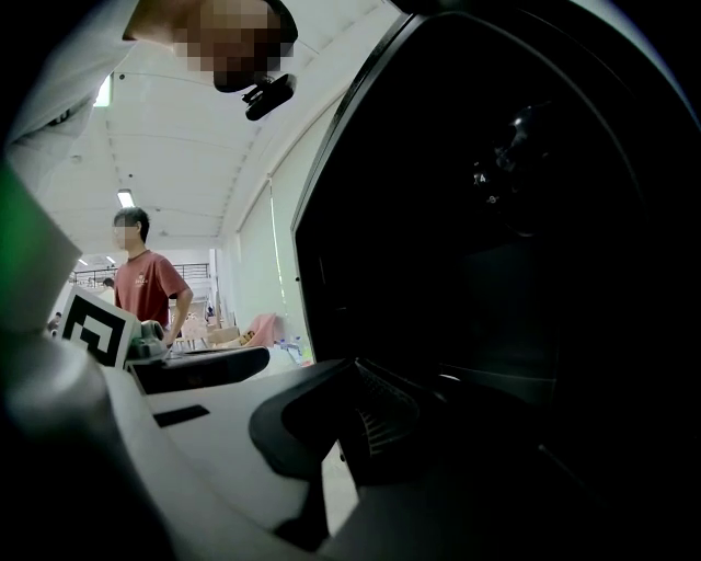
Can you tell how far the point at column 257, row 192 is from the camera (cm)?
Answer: 201.6
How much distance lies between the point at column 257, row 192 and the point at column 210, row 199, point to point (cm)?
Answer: 120.1
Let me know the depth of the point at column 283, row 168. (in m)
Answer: 1.606
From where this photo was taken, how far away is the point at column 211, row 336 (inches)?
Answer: 84.0
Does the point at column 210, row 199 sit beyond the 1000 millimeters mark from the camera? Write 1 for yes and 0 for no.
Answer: 1
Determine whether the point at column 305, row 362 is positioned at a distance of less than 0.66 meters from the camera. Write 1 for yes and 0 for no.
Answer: 0
